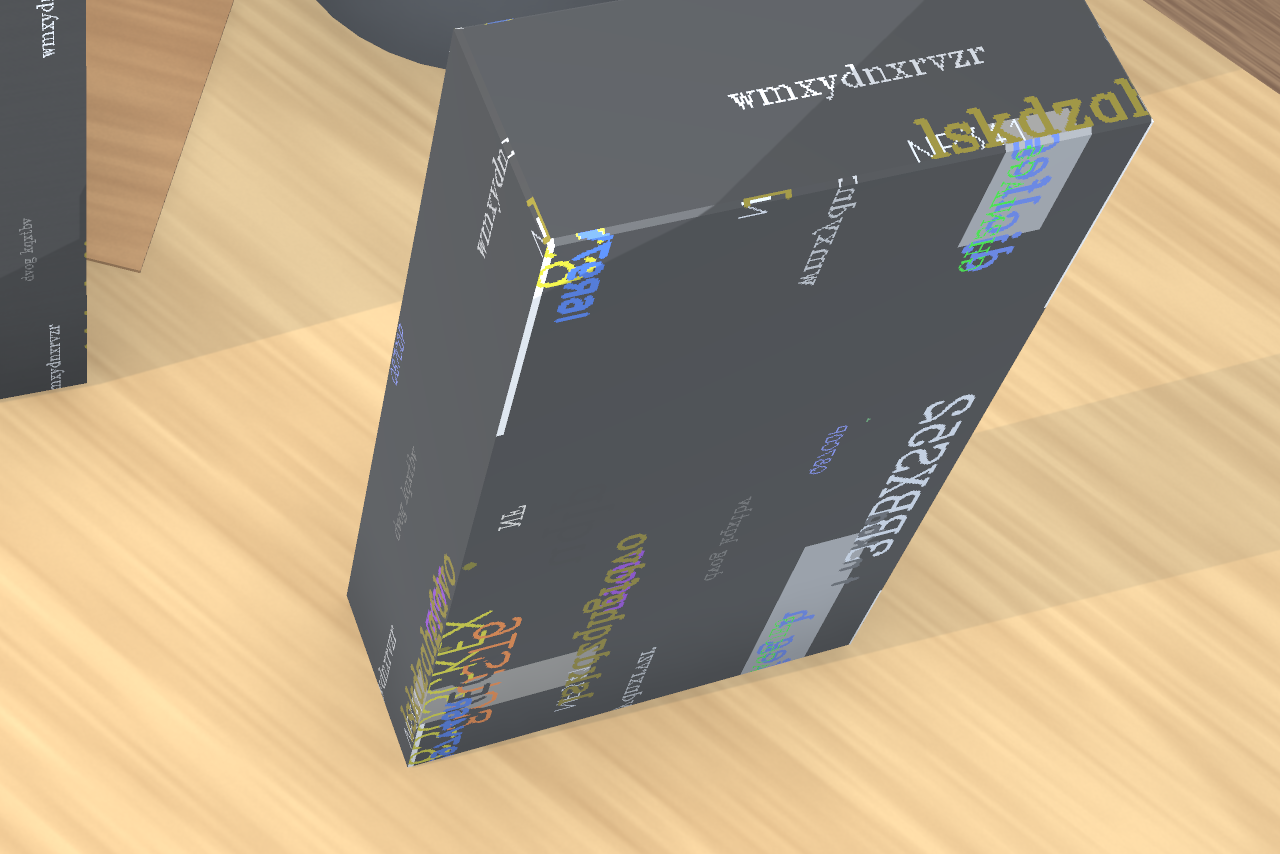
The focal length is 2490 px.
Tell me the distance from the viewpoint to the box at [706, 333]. 0.366m
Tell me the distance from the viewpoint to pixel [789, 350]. 0.381m
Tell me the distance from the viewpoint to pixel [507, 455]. 0.377m
